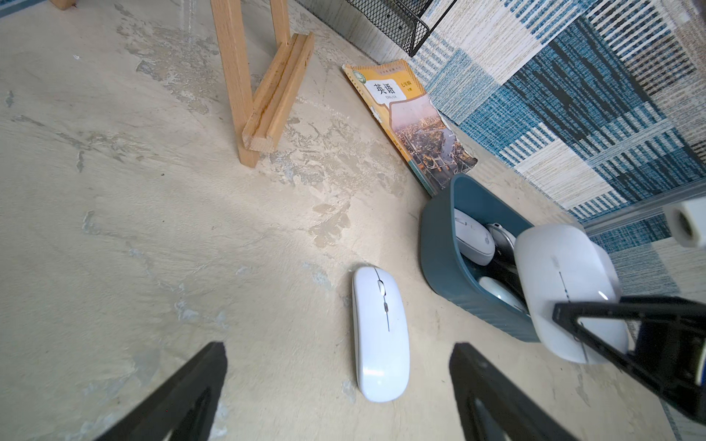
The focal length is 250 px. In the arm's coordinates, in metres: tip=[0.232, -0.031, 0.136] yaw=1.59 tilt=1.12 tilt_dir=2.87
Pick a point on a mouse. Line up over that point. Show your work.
Mouse: at (381, 334)
Where the gripper would land: (259, 367)
Error right in the picture ~ 0.093 m
Error up in the picture ~ 0.024 m
Picture right, in the arm's axes = (cos(yaw), sin(yaw)) = (cos(1.59), sin(1.59)) = (-0.019, 1.000)
Picture up, in the arm's axes = (-sin(yaw), cos(yaw)) = (-1.000, -0.019)
Move = error right * picture right + error up * picture up = 0.093 * (-0.019, 1.000) + 0.024 * (-1.000, -0.019) = (-0.026, 0.093) m
New position = tip + move = (0.232, -0.031) + (-0.026, 0.093) = (0.206, 0.062) m
Length of the move = sqrt((-0.026)**2 + 0.093**2) = 0.097 m
Lined up before the move (within 0.02 m)? 0.097 >= 0.02, so no
